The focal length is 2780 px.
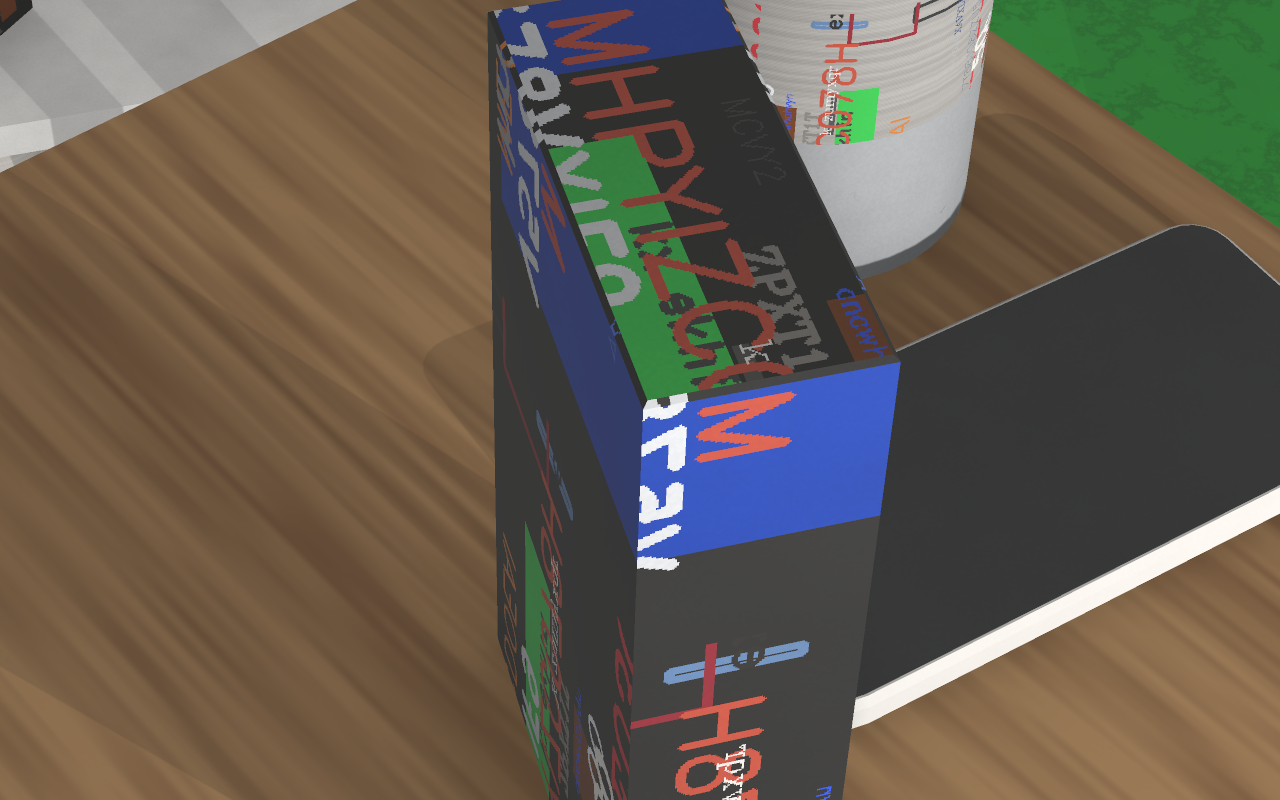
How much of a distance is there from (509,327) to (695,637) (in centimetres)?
7.5

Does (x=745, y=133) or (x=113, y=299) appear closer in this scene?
(x=745, y=133)

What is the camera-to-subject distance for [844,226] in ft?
1.933

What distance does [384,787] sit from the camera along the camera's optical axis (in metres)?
0.506

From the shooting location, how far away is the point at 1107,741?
0.517 meters

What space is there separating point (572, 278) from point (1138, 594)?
0.626ft

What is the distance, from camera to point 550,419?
0.432 metres

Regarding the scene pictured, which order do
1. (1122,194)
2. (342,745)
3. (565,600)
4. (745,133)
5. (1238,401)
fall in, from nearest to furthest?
(745,133) → (565,600) → (342,745) → (1238,401) → (1122,194)

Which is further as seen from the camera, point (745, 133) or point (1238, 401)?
point (1238, 401)

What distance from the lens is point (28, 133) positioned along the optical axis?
1.212 meters

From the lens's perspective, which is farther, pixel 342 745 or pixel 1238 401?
pixel 1238 401

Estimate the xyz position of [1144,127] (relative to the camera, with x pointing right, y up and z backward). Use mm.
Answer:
(435, 235, -2393)

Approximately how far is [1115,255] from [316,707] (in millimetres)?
201

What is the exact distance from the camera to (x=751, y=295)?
379mm

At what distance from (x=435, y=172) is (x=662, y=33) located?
21.1cm

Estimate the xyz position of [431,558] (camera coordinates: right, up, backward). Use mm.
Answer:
(-41, -31, -544)

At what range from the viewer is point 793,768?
17.06 inches

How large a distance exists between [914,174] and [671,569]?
217 millimetres

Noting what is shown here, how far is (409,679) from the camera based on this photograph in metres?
0.523

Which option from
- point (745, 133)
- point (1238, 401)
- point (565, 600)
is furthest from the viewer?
point (1238, 401)

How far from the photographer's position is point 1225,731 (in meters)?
0.520

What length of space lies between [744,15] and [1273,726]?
0.564ft

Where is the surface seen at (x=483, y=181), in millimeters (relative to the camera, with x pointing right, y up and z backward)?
(-35, 49, -621)
